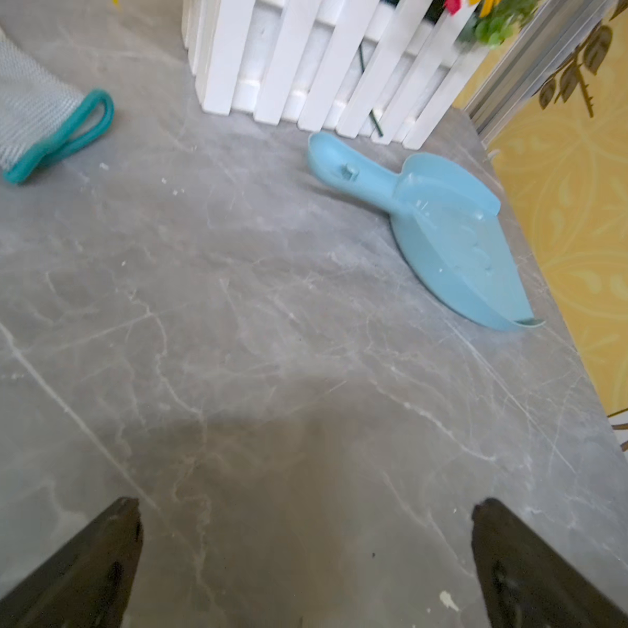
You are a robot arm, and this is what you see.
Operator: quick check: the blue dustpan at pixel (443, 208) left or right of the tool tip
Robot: I'm going with right.
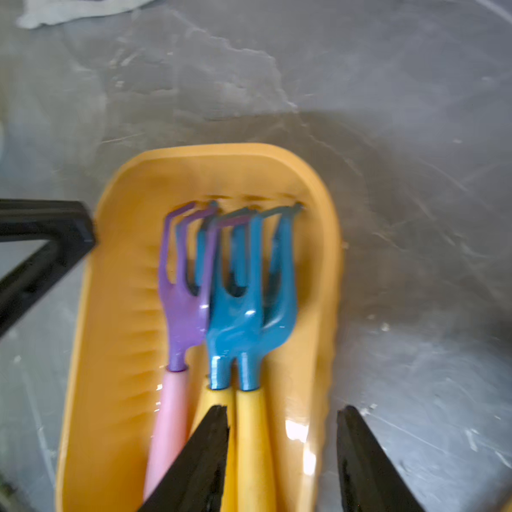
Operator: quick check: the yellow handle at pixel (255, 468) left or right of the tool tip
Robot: I'm going with left.
